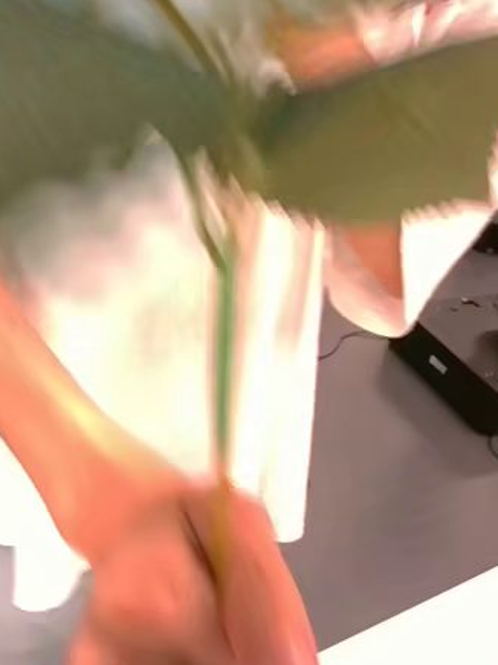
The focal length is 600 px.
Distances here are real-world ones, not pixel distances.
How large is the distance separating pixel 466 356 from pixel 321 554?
0.916 metres

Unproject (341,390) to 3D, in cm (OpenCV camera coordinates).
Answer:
(32.8, 20.9, 213.1)

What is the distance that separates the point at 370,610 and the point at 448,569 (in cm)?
27.8

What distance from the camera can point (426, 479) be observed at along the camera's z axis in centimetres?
181.9

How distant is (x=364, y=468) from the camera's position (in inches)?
71.29

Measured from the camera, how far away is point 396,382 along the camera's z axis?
87.61 inches

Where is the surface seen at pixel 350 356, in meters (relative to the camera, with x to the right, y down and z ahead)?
(0.391, 0.097, 2.322)

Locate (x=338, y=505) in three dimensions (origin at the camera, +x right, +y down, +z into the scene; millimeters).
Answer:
(252, 489, 1672)

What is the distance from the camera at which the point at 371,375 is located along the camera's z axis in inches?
88.05

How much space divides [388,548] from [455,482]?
384 mm

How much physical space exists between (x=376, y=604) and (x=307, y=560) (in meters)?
0.195

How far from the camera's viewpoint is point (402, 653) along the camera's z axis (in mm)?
507

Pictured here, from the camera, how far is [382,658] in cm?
49.9

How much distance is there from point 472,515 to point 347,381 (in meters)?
0.650

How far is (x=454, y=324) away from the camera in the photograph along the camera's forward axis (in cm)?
223.0

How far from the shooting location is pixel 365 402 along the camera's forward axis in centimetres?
209.5

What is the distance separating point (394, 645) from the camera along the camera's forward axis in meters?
0.511

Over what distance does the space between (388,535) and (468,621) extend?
1115 mm
